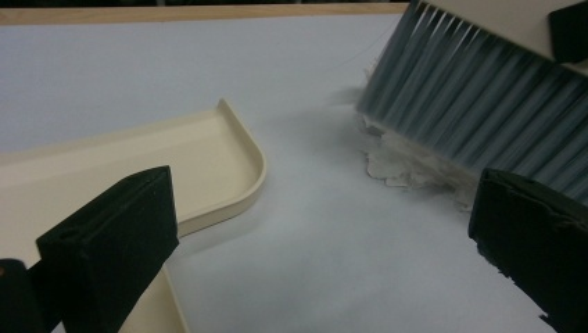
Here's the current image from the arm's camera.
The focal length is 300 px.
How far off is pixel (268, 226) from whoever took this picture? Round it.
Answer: ~18 cm
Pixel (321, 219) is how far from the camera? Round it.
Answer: ~19 cm
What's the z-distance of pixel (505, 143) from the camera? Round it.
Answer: ~16 cm
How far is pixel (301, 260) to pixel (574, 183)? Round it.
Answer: ~14 cm
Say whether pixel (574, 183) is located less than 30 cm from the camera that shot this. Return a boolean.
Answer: true
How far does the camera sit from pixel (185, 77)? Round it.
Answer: ~27 cm
